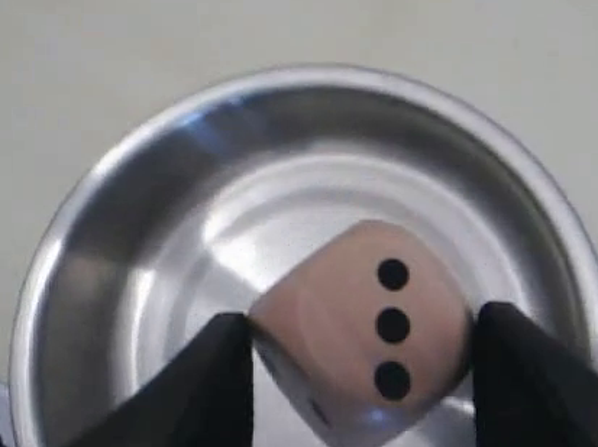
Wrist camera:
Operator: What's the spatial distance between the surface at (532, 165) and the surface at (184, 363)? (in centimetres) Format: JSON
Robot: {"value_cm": 13.7}
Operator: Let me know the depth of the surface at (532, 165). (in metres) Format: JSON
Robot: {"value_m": 0.201}
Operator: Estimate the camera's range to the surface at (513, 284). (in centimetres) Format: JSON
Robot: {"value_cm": 23.4}
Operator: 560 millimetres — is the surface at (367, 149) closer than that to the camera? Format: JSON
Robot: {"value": true}
